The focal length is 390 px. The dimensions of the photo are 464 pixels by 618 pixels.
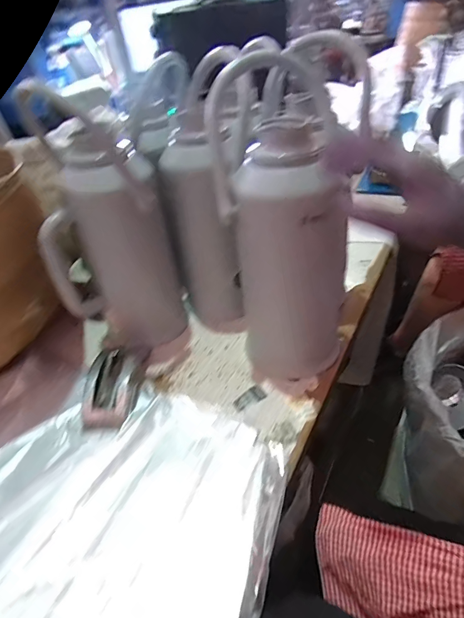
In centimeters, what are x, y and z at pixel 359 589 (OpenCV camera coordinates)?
(16.9, 37.3, 51.3)

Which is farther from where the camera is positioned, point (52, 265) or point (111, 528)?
point (52, 265)

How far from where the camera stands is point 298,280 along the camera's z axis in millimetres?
599

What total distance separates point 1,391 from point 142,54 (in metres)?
1.910

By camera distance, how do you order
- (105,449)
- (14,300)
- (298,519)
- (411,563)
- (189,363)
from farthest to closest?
(298,519)
(189,363)
(14,300)
(105,449)
(411,563)

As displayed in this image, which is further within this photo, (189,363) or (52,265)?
(189,363)

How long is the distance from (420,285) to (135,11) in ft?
5.942

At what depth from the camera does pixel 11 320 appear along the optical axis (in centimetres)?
63.0

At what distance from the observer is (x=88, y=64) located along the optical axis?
2.255m

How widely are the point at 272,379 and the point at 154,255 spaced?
291mm

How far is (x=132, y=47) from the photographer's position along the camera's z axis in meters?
1.967

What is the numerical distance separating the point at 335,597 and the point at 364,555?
7.8 cm

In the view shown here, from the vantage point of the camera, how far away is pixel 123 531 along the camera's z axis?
0.491 meters

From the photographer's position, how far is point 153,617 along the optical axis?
0.424 meters

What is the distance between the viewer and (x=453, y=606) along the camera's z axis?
1.447ft

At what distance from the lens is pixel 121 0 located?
6.596 feet

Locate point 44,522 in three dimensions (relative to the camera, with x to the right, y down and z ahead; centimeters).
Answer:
(-24.3, 27.7, 50.2)

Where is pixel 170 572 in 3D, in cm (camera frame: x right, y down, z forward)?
(-7.3, 31.1, 45.6)

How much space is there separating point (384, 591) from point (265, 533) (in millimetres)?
175

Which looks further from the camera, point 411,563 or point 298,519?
point 298,519

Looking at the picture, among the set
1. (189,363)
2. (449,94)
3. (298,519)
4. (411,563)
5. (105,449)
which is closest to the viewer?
(411,563)

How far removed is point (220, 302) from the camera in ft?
2.741

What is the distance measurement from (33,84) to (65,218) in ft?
0.588
